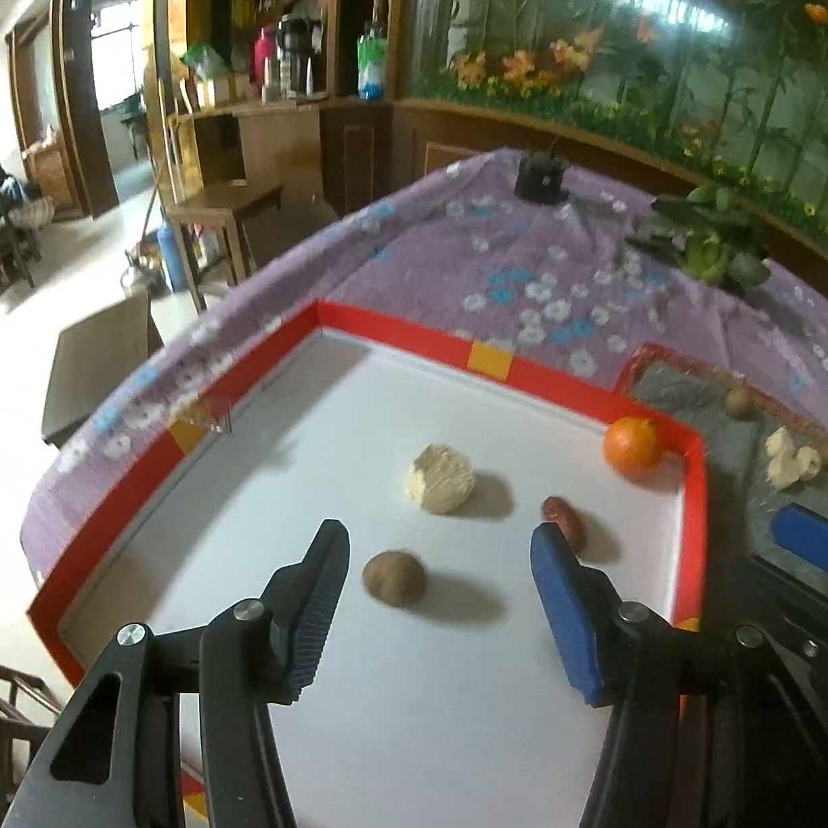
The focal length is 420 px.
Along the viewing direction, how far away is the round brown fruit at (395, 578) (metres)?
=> 0.148 metres.
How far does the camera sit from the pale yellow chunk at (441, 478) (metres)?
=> 0.185 metres.
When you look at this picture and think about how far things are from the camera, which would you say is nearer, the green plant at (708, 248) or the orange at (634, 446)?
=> The orange.
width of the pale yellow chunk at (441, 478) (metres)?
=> 0.030 metres.
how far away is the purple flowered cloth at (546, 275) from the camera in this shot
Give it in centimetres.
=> 35.6 centimetres.
